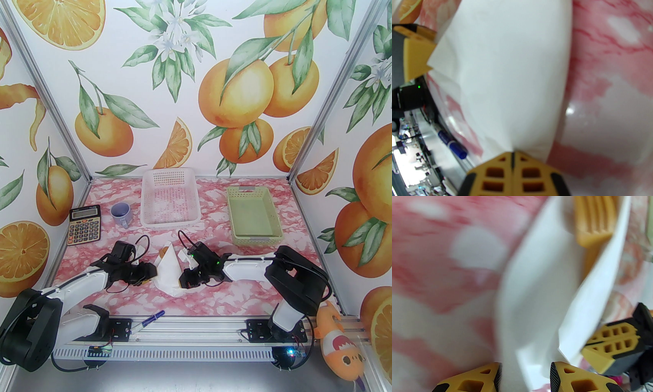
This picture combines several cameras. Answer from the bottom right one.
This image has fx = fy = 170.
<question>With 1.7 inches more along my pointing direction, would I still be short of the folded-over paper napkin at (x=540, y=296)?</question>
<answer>no</answer>
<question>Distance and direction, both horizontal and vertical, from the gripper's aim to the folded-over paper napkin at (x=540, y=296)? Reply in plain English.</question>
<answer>Move 0.6 inches right and 1.4 inches up.</answer>
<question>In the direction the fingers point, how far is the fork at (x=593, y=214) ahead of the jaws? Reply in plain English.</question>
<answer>1.0 inches or so.</answer>
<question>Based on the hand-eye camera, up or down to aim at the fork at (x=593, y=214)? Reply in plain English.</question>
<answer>The answer is up.</answer>
